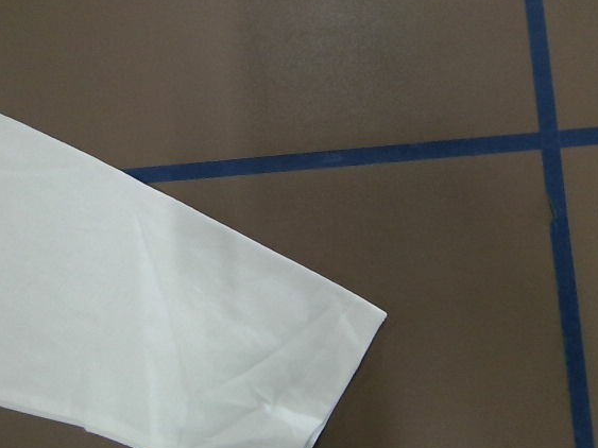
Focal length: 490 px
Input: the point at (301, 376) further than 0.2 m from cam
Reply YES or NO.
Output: YES.
